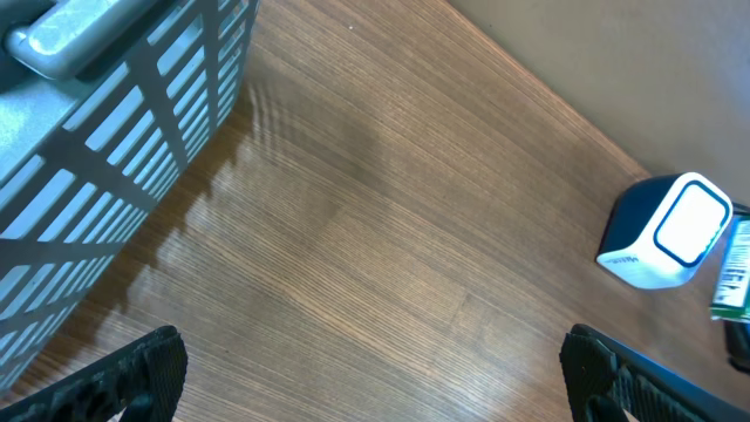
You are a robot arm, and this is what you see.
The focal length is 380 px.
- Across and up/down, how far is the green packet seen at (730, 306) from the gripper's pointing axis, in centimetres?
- Right: 29.9 centimetres / down: 13.9 centimetres
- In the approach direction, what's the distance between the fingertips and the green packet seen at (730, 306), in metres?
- 0.180 metres
